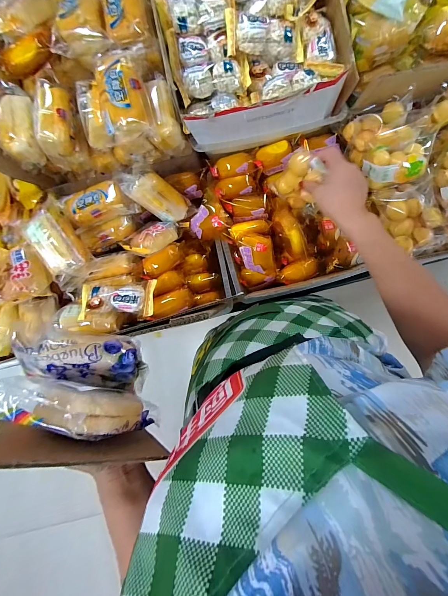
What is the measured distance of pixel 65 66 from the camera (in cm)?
46.5

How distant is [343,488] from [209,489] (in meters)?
0.103

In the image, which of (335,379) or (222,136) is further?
(222,136)

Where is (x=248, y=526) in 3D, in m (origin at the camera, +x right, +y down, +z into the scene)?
(0.018, 0.140, 0.200)

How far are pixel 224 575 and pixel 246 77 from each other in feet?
1.842

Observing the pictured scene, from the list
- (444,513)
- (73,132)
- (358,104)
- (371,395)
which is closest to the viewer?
(444,513)

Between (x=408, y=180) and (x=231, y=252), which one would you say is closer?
(x=408, y=180)

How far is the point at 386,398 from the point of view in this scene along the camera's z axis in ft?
0.632

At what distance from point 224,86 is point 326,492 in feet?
1.685

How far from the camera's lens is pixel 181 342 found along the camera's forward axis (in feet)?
4.641

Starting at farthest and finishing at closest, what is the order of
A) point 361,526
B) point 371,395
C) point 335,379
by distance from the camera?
point 335,379 > point 371,395 > point 361,526

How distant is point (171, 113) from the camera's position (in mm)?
434

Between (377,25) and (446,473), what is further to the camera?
(377,25)

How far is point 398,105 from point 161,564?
2.107ft

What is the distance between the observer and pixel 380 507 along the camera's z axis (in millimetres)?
163

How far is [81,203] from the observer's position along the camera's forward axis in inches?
20.08

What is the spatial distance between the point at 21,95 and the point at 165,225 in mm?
296

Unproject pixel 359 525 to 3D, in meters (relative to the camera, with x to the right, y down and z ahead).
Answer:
(0.075, 0.120, 0.165)

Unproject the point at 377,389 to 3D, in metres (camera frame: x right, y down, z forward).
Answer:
(0.110, 0.062, 0.199)

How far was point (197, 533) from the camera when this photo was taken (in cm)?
22.0

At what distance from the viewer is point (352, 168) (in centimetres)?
36.5

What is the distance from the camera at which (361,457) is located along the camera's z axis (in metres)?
0.172

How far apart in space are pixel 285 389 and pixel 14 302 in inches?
20.58
